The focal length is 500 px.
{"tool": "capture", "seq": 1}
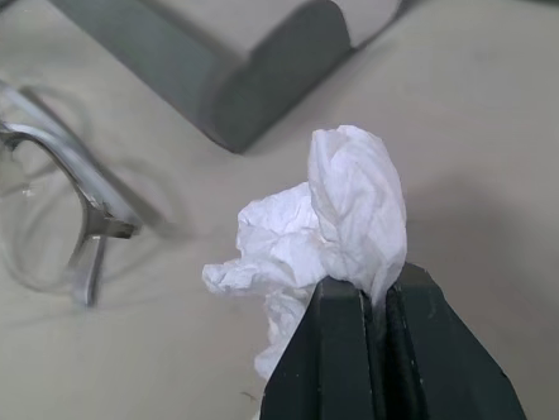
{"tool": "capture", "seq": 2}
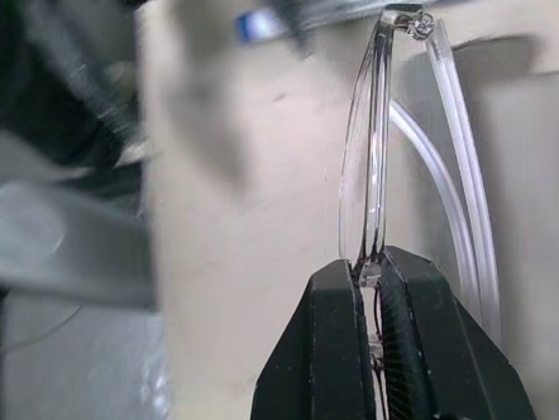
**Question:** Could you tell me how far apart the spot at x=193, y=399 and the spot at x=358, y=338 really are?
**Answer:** Roughly 15.6cm.

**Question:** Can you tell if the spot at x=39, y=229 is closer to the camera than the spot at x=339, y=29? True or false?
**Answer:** False.

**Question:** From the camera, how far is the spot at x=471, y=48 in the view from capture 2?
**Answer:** Roughly 22.3cm.

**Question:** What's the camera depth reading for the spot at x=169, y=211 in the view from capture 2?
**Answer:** Roughly 23.7cm.

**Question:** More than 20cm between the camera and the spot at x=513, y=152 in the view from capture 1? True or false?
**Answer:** False.

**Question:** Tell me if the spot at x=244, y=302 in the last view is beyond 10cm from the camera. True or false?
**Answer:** True.

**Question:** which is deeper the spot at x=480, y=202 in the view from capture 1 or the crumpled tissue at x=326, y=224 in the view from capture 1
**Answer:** The spot at x=480, y=202 in the view from capture 1.

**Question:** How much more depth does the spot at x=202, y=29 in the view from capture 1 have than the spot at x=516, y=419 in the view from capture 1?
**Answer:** Roughly 15.2cm.

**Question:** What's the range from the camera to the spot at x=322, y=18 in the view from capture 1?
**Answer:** Roughly 16.0cm.

